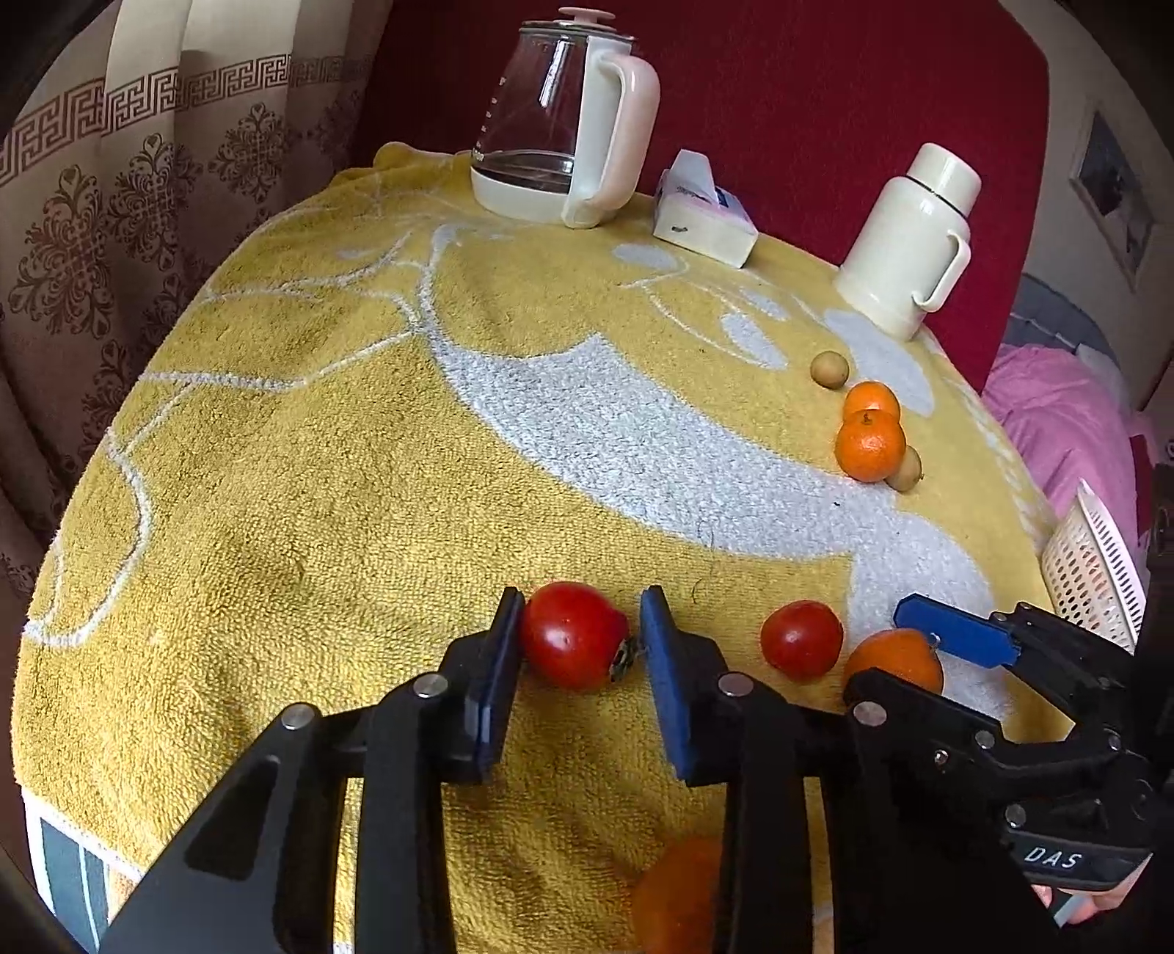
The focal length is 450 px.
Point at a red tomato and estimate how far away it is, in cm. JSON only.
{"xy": [573, 635], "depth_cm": 10.2}
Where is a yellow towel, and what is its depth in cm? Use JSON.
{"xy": [331, 478], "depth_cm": 13.8}
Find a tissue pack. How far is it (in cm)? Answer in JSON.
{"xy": [705, 213], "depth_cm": 34.1}
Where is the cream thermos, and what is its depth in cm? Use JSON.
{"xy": [910, 235], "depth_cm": 33.6}
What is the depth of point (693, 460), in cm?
19.0
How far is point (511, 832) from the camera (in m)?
0.085
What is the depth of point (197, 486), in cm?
11.8
